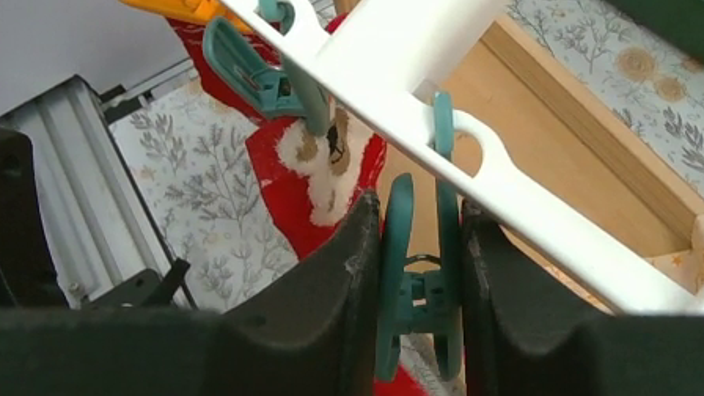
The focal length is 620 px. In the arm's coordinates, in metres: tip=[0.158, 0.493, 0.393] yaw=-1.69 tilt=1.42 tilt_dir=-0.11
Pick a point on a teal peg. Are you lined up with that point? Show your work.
Teal peg: pixel (417, 299)
Where the gripper would land if lowered straight down: (423, 205)
Offset right in the image ≈ -0.001 m
Offset up in the image ≈ -0.026 m
Image right, in the arm's axes = (cos(yaw), sin(yaw)) = (cos(-1.69), sin(-1.69)) = (-0.119, -0.993)
Image up, in the arm's axes = (-sin(yaw), cos(yaw)) = (0.993, -0.119)
Move = offset right × image right + offset up × image up = -0.001 × (-0.119, -0.993) + (-0.026) × (0.993, -0.119) = (-0.026, 0.004) m
Target = tip + move = (0.158, 0.493) + (-0.026, 0.004) = (0.132, 0.497) m
Distance to move = √((-0.026)² + 0.004²) = 0.026 m
Lined up (within 0.02 m)? 0.026 ≥ 0.02, so no
